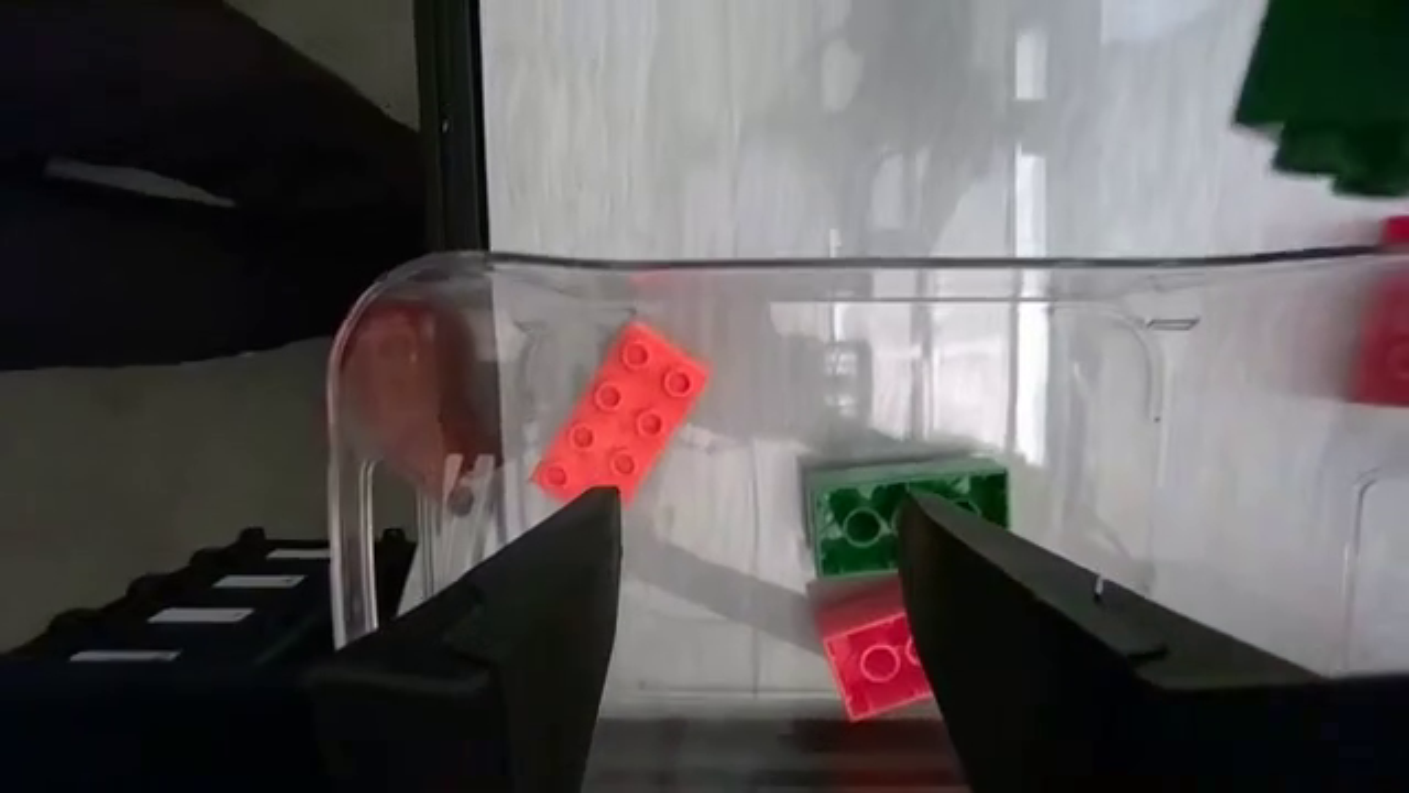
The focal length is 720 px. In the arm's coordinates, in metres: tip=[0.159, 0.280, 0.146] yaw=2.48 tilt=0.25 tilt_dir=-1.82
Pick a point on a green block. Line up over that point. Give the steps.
Green block: at (853, 496)
Where the gripper would land: (777, 392)
Error right in the image ≈ 0.026 m
Error up in the image ≈ -0.034 m
Image right, in the arm's axes = (cos(yaw), sin(yaw)) = (cos(2.48), sin(2.48)) = (-0.789, 0.614)
Image up, in the arm's axes = (-sin(yaw), cos(yaw)) = (-0.614, -0.789)
Move = error right * image right + error up * image up = 0.026 * (-0.789, 0.614) + (-0.034) * (-0.614, -0.789) = (0.000, 0.043) m
Target = tip + move = (0.159, 0.280) + (0.000, 0.043) = (0.159, 0.323) m
Length of the move = sqrt(0.000^2 + 0.043^2) = 0.043 m
Already lined up (within 0.02 m)? 0.043 >= 0.02, so no
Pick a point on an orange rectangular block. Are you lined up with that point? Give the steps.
Orange rectangular block: at (648, 384)
Where the gripper would land: (777, 392)
Error right in the image ≈ -0.043 m
Error up in the image ≈ 0.006 m
Image right, in the arm's axes = (cos(yaw), sin(yaw)) = (cos(2.48), sin(2.48)) = (-0.789, 0.614)
Image up, in the arm's axes = (-sin(yaw), cos(yaw)) = (-0.614, -0.789)
Move = error right * image right + error up * image up = -0.043 * (-0.789, 0.614) + 0.006 * (-0.614, -0.789) = (0.030, -0.031) m
Target = tip + move = (0.159, 0.280) + (0.030, -0.031) = (0.189, 0.249) m
Length of the move = sqrt(0.030^2 + (-0.031)^2) = 0.043 m
Lined up (within 0.02 m)? 0.043 >= 0.02, so no
